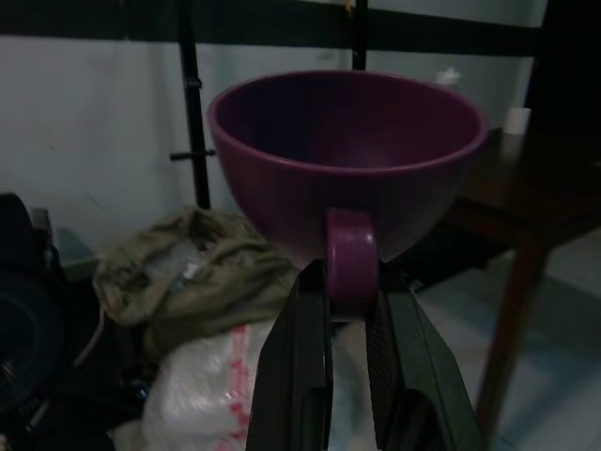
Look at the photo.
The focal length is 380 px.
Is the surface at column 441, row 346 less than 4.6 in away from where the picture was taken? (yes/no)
Yes.
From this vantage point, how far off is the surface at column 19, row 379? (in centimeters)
78.2 cm.
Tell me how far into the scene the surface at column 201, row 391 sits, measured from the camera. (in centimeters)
89.5 cm.
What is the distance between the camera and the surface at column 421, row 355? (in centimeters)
7.3 cm.
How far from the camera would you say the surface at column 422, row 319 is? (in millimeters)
81 mm.
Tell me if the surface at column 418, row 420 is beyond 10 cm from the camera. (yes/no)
No.
